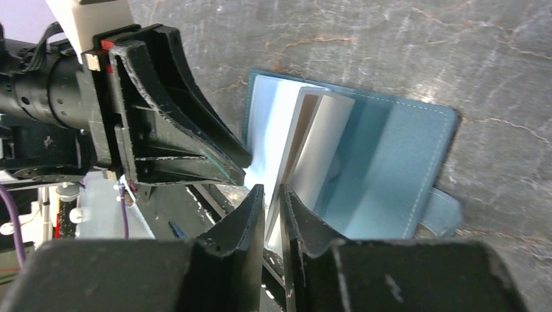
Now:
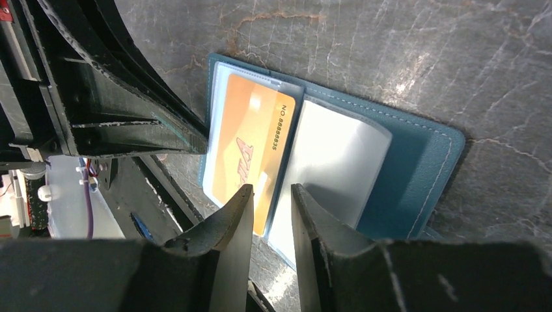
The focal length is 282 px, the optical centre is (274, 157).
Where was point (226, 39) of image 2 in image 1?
[271, 61]
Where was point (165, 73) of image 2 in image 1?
[212, 93]
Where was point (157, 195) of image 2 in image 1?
[197, 202]
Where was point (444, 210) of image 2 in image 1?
[461, 179]
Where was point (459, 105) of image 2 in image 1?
[466, 95]
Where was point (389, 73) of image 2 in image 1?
[410, 76]
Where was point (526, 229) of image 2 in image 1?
[527, 185]
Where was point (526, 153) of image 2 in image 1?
[521, 126]
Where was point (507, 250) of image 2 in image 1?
on the gripper
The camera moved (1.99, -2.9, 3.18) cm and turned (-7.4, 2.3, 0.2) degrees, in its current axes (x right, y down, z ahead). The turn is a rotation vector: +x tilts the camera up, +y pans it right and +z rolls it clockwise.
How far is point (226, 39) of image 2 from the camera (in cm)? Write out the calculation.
In image 1: (271, 61)
Lens distortion: small
Corrected for the turn = (271, 61) rotated by (7.4, -2.3, -0.2) degrees = (259, 18)
Parallax in x = 259 − 226 = 33 px
Pixels from centre = 259 − 274 = -15 px
Depth = (focal length × move right − pixels from centre × move ahead) / parallax = (282 × 1.99 − (-15) × 3.18) / 33 = (561.18 − (-47.7)) / 33 = 608.88 / 33 = 18.5 cm
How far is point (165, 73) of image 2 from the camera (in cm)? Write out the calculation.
In image 1: (212, 93)
Lens distortion: small
Corrected for the turn = (212, 93) rotated by (7.4, -2.3, -0.2) degrees = (197, 53)
Parallax in x = 197 − 165 = 32 px
Pixels from centre = 197 − 274 = -77 px
Depth = (focal length × move right − pixels from centre × move ahead) / parallax = (282 × 1.99 − (-77) × 3.18) / 32 = (561.18 − (-244.86)) / 32 = 806.04 / 32 = 25.2 cm
